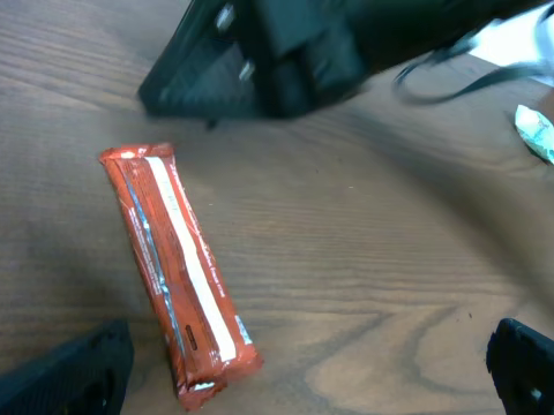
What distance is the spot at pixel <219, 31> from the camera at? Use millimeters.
Looks like 158 millimeters.

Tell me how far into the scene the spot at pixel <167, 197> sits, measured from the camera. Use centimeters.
Looks like 25.7 centimeters.

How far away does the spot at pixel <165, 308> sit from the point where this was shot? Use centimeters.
Estimated at 22.1 centimeters.

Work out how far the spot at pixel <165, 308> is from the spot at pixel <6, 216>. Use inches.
About 4.2 inches apart.

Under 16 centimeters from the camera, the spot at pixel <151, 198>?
No

